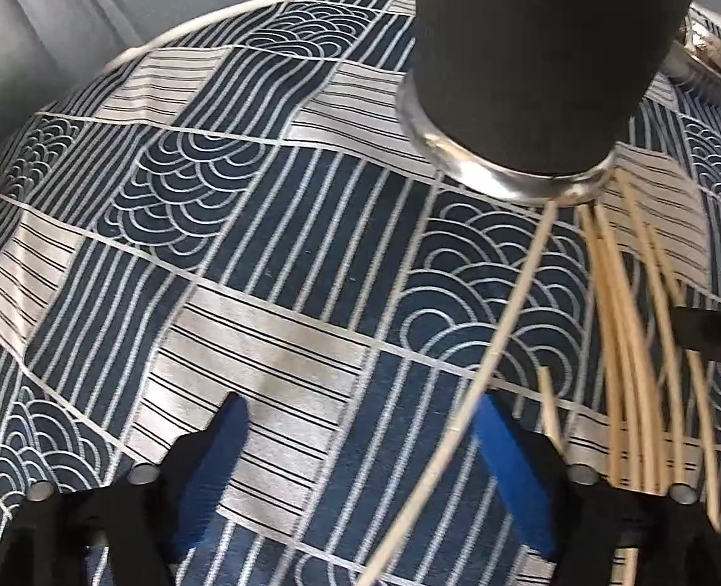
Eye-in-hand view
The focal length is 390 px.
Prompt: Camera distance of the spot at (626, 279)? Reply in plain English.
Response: In this image, the depth of the spot at (626, 279) is roughly 133 mm.

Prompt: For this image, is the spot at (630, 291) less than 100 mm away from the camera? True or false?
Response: false

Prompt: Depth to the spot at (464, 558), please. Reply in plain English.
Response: The spot at (464, 558) has a depth from the camera of 101 mm.

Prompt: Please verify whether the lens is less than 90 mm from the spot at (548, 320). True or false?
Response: false

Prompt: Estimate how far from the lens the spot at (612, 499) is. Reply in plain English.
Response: The depth at the spot at (612, 499) is 61 mm.

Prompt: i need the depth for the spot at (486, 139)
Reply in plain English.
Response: In camera coordinates, the spot at (486, 139) has a depth of 139 mm.

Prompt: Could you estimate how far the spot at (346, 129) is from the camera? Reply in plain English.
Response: The distance between the lens and the spot at (346, 129) is 170 mm.

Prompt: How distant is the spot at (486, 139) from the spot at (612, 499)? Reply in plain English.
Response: From the spot at (612, 499) to the spot at (486, 139) it is 130 mm.

